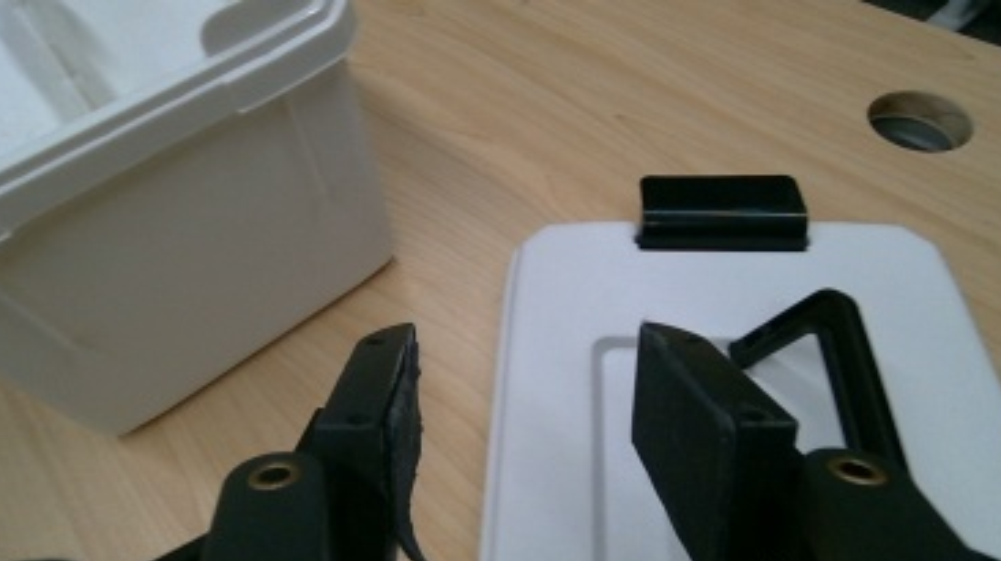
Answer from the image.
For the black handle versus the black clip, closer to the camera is the black handle.
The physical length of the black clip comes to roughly 6.5 centimetres.
